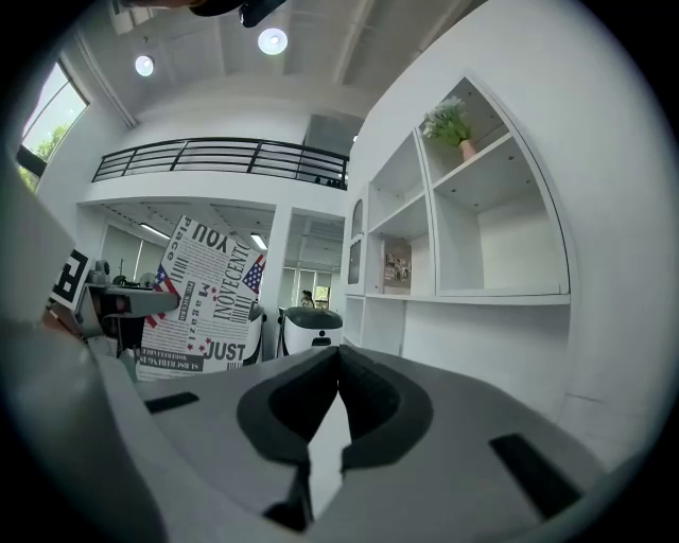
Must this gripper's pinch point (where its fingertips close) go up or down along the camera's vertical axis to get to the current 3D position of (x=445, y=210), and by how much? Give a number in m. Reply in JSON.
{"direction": "up", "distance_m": 0.222}

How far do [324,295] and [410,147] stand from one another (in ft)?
21.521

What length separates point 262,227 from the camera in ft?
10.157

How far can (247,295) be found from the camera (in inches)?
10.62

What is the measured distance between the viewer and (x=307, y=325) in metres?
1.225

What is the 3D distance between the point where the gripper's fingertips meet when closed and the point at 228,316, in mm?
224

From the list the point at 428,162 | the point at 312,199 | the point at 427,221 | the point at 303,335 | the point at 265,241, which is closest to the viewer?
the point at 428,162

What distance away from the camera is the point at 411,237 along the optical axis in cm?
77.1

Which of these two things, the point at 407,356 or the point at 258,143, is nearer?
the point at 407,356

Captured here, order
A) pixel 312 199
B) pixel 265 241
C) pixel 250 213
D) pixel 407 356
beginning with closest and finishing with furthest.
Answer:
pixel 407 356, pixel 312 199, pixel 250 213, pixel 265 241

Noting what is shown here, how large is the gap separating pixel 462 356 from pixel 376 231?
64.3 cm

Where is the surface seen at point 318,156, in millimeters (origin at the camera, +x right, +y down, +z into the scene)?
(-364, -2005, 2485)

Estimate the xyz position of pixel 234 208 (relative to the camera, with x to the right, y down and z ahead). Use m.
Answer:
(-1.792, -1.048, 2.370)

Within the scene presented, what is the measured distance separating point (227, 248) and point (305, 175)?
8.642 feet

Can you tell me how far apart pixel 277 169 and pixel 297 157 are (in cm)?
44.0

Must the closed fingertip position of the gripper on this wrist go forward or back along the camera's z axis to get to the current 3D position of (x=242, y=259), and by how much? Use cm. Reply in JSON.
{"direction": "forward", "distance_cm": 15.7}

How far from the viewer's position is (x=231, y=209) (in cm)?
239.3

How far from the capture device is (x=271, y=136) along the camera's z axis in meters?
2.388

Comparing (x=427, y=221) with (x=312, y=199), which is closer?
(x=427, y=221)

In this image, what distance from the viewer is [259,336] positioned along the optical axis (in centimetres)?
125.5

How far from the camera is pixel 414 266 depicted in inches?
30.37

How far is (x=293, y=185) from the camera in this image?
2.061 meters

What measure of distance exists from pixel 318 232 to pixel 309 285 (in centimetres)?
388.2

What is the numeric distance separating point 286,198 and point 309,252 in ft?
8.736

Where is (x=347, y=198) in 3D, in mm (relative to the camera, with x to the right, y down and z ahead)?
(118, -1023, 2206)

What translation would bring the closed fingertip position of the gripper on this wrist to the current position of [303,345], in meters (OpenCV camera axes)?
(-0.273, 0.549, 1.075)
